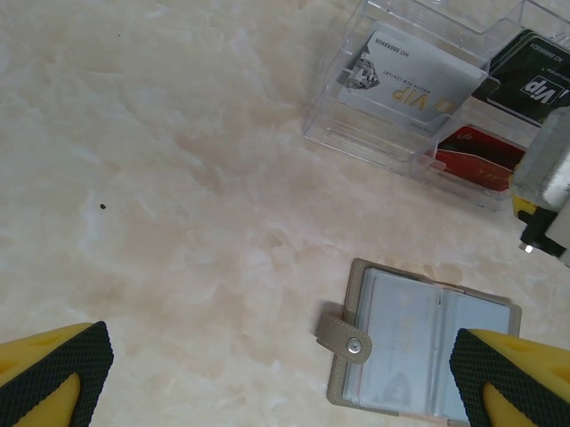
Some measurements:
Operator: need width of the whitish-grey VIP card at x=404, y=82
Answer in centimetres.
Robot: ~5.9 cm
